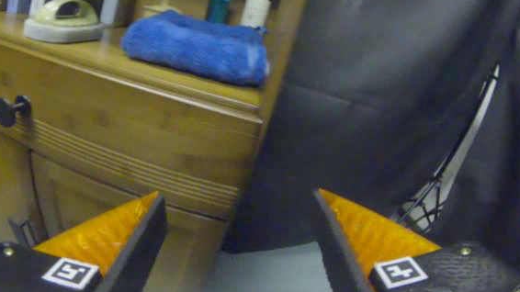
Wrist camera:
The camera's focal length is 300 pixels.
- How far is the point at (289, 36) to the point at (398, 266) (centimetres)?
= 24.0
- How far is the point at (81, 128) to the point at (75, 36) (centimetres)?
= 14.5
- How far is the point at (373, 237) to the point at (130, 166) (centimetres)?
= 27.5
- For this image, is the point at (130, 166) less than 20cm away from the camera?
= No.
